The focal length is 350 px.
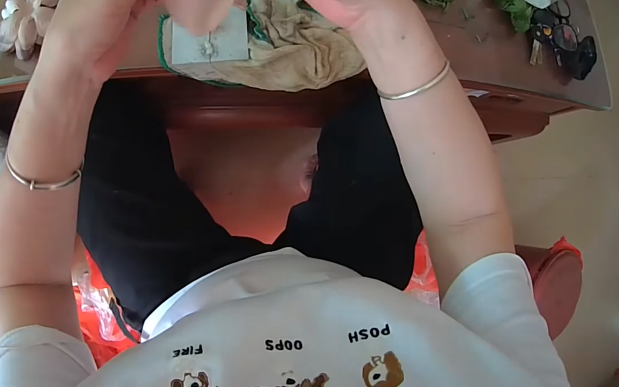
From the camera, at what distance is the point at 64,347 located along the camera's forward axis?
19.7 cm

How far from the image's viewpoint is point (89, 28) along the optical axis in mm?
145

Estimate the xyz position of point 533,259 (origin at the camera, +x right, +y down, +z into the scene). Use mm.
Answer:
(536, 161, 693)

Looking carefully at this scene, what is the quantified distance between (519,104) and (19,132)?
0.694 m

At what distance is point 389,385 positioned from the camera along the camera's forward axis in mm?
195

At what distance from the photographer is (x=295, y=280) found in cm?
33.6

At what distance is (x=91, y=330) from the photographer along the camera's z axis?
0.575 m

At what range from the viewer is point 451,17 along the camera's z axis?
15.45 inches

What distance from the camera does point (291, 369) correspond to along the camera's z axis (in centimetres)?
20.4

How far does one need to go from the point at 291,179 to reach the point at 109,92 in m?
0.545

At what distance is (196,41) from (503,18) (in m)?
0.443

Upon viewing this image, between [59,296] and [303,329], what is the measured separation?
21.6 cm

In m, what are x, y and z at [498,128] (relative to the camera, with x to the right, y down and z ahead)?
(0.443, -0.142, 0.714)

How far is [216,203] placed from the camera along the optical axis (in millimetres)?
878

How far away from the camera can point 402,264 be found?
489 millimetres

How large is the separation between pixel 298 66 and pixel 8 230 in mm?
317

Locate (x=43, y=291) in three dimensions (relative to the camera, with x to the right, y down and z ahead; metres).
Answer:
(-0.227, 0.091, 0.229)

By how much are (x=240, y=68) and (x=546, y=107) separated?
1.884ft
